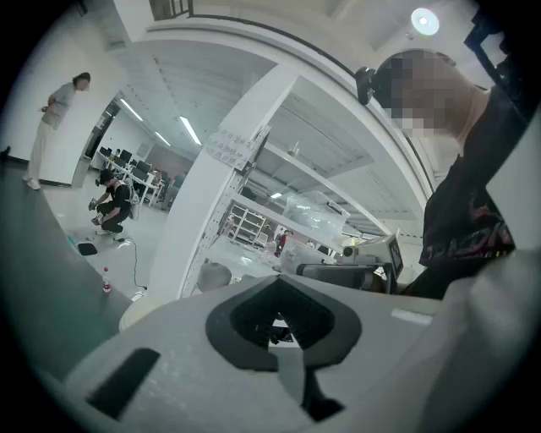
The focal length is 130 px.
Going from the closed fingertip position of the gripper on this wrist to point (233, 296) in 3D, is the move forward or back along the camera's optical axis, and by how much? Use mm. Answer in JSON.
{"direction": "back", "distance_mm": 36}

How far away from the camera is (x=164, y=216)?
3.365 meters

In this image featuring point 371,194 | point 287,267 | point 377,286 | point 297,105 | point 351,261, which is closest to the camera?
point 377,286

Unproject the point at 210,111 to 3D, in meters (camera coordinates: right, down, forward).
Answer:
(-1.324, -2.198, 2.110)

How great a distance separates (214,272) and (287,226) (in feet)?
2.299

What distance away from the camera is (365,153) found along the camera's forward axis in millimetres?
1595

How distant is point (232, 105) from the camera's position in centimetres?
181.6

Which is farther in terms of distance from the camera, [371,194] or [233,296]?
[371,194]

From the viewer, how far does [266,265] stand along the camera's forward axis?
3.321 ft

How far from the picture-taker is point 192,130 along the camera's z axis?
234.9 centimetres

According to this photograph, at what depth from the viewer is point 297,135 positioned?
2.007 meters

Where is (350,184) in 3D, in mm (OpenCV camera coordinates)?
(1669, -646, 2486)

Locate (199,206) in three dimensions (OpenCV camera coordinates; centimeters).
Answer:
(-42.3, -4.4, 66.7)

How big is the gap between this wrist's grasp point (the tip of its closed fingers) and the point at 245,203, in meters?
0.747

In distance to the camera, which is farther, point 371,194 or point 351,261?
point 371,194

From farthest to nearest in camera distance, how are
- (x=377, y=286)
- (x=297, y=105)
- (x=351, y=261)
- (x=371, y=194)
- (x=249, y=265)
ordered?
(x=371, y=194), (x=297, y=105), (x=249, y=265), (x=351, y=261), (x=377, y=286)

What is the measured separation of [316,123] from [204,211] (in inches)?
73.64

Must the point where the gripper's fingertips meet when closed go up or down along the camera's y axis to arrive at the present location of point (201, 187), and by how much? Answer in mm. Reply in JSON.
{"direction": "up", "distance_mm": 209}

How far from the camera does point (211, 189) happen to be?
682 millimetres

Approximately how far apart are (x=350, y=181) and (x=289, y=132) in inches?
61.58

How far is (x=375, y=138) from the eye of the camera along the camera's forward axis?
105.2 centimetres

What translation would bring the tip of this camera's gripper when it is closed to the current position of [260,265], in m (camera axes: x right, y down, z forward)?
(-0.106, 0.349, 0.843)

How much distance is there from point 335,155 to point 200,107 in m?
2.938

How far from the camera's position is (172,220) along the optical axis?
626 mm

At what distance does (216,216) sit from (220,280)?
1.847 ft

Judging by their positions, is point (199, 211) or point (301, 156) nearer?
point (199, 211)

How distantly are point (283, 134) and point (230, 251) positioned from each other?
2192 millimetres
